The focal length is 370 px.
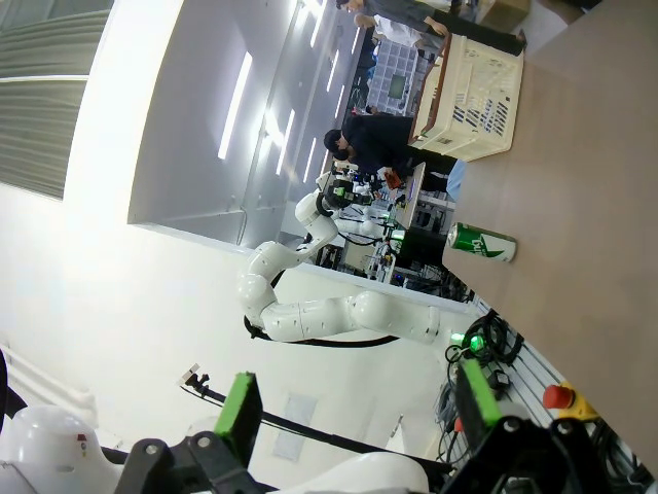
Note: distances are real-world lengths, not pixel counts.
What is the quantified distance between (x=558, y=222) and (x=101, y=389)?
279.2 cm

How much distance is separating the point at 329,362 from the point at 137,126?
202.4cm

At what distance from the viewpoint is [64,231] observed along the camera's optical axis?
2.315 meters

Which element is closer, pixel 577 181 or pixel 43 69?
pixel 577 181

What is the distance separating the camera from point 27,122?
3110 mm

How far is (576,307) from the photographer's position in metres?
0.445

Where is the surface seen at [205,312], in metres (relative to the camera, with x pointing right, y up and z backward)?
(-0.646, -0.297, -2.032)

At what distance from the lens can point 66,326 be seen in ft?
7.591

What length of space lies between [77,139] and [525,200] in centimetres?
300.0

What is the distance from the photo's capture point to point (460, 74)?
748 millimetres

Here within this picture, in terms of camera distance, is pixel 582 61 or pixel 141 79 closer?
pixel 582 61

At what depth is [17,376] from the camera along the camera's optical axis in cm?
246.0

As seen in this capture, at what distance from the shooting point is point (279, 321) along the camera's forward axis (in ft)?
3.506

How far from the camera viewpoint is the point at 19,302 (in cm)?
246.7

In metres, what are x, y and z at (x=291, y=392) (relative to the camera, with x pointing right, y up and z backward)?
(-0.153, -0.723, -1.949)

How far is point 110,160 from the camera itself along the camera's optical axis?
91.83 inches

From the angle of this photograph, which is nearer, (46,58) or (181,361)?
(181,361)

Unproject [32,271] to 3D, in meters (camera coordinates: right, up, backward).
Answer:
(-2.342, -0.093, -2.411)

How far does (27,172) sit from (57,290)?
191.6 cm

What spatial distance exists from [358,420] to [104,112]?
2.741m

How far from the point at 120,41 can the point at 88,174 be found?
1.120 m

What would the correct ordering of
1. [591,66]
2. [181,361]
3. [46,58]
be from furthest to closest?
[46,58]
[181,361]
[591,66]

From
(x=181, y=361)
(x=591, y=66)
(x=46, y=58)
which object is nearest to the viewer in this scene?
(x=591, y=66)
